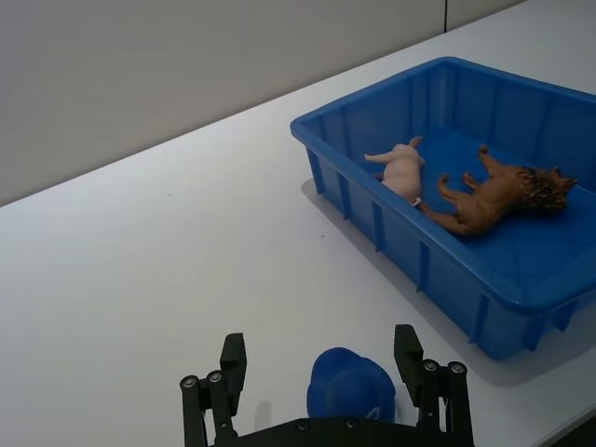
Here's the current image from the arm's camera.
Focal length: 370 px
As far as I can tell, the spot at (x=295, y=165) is 39 cm from the camera.
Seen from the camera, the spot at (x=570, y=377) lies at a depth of 19 cm.
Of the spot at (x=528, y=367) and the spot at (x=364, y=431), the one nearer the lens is the spot at (x=364, y=431).
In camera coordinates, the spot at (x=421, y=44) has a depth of 59 cm.
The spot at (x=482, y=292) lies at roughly 17 cm from the camera.
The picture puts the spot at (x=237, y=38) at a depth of 48 cm.
